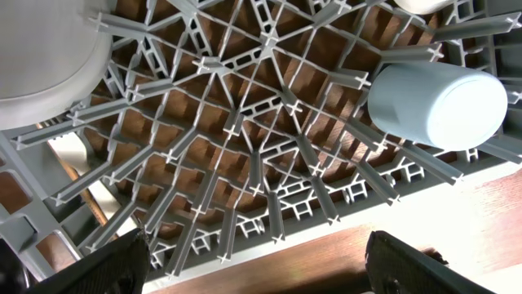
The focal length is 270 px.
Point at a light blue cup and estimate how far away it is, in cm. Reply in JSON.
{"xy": [437, 104], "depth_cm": 18.4}
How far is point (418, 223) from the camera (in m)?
0.34
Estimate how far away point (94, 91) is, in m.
0.27
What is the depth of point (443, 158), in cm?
30.4
